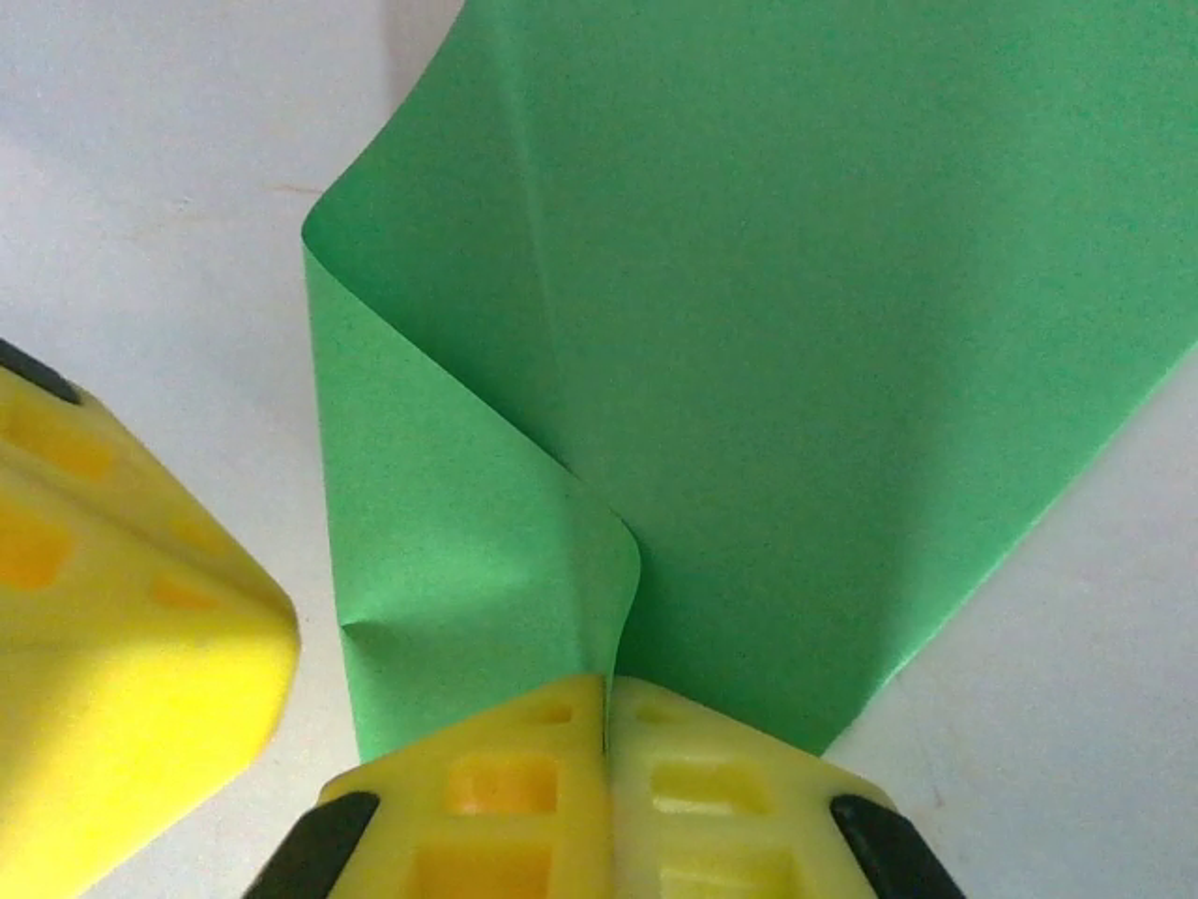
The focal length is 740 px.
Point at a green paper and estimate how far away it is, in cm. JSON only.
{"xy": [826, 276], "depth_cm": 8.3}
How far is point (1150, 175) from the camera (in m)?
0.07
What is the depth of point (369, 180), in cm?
11.3
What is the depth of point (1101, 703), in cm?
7.2
